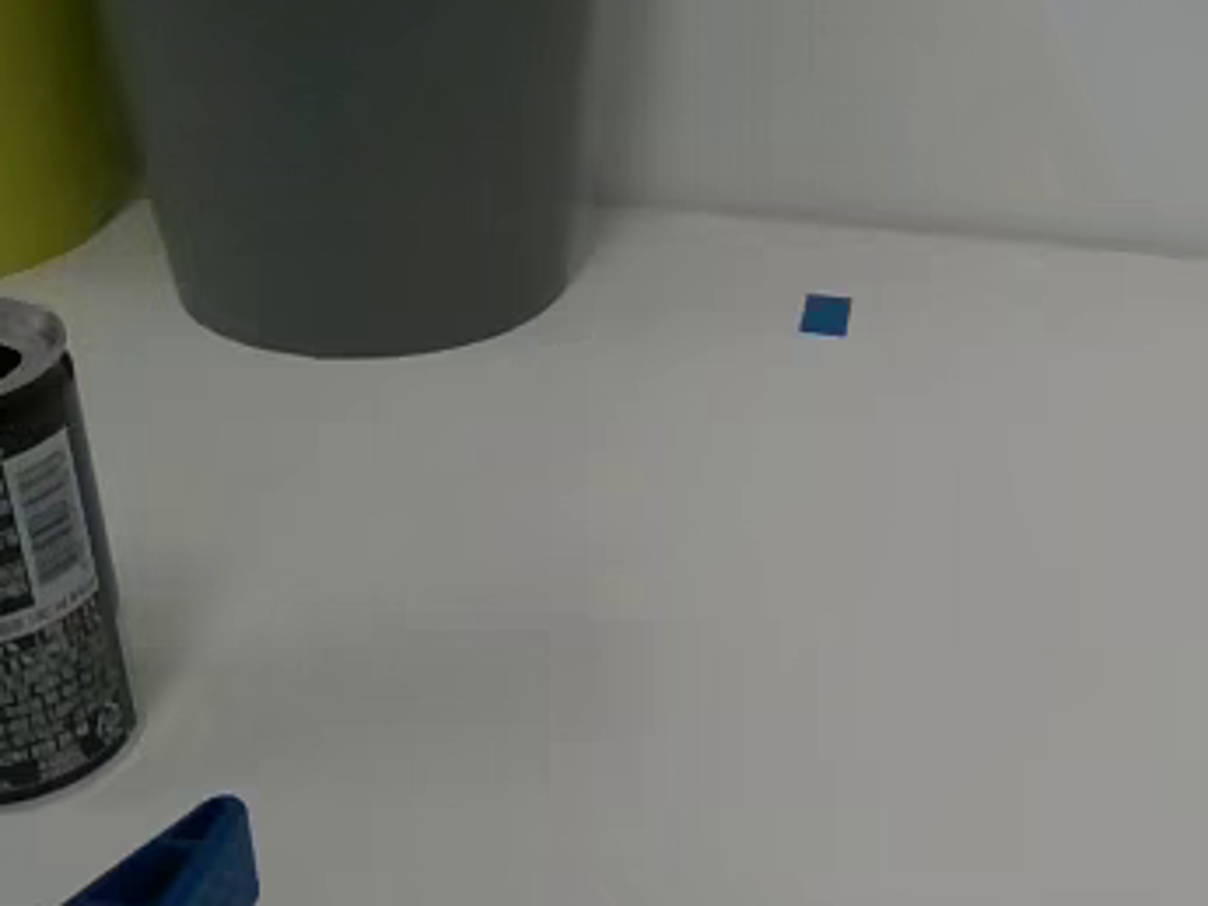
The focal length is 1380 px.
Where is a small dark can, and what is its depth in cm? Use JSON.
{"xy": [26, 659], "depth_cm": 29.0}
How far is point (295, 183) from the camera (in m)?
0.471
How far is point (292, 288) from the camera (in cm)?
49.4
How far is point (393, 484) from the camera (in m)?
0.436
